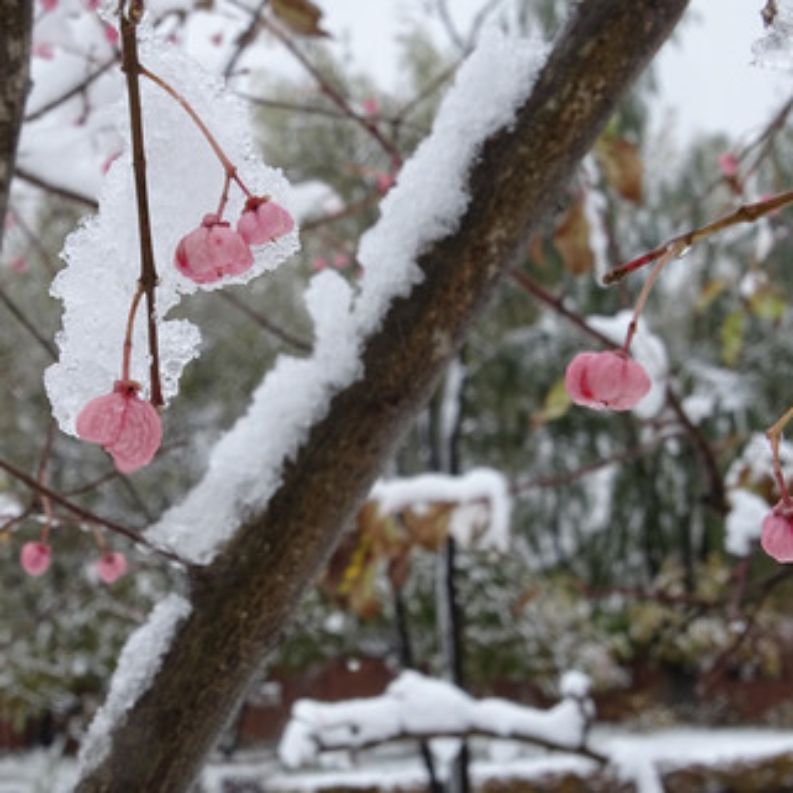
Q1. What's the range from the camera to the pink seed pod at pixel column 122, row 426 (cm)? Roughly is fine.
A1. 24 centimeters

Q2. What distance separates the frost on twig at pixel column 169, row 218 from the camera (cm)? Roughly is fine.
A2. 26 centimeters

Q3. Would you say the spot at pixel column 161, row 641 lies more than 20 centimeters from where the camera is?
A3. yes

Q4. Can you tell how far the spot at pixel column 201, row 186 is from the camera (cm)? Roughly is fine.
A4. 26 centimeters

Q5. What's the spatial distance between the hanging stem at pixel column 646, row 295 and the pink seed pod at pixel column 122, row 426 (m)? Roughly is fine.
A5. 0.08 meters

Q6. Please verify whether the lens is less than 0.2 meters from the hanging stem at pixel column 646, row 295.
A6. no

